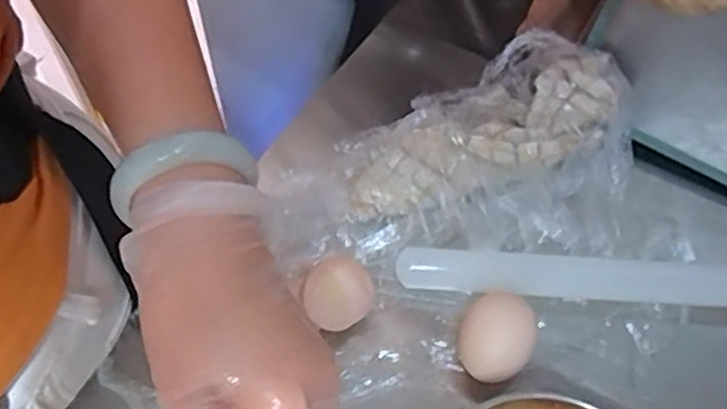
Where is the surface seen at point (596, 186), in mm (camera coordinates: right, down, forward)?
(148, -10, 476)

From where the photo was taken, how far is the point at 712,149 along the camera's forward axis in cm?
48.9

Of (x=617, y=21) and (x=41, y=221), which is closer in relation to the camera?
(x=41, y=221)

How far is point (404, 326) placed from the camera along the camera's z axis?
44.5 centimetres

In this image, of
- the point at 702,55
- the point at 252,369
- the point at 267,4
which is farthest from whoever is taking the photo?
the point at 267,4

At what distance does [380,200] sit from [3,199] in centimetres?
23.0

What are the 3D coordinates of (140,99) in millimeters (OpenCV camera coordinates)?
(-92, -43, 290)

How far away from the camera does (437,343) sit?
44.0 centimetres

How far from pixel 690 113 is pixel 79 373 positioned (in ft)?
1.324

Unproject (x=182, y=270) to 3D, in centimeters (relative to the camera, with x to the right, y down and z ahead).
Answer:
(-6.8, 2.5, 26.1)

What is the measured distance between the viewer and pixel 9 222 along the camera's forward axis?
0.302 metres

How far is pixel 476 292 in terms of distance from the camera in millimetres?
459

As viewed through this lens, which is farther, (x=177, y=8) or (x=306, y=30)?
(x=306, y=30)

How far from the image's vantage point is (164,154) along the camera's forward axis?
28.5 centimetres

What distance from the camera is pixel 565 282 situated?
1.502ft

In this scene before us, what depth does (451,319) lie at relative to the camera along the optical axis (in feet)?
1.465

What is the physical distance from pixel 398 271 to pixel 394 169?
0.066 m

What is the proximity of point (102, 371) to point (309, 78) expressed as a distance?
468 millimetres

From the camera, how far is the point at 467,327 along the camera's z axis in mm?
421

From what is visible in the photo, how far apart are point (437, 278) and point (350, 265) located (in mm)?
57

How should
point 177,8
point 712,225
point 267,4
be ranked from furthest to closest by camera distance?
point 267,4
point 712,225
point 177,8

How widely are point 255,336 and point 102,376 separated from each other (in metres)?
0.198

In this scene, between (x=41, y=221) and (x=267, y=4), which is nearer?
(x=41, y=221)
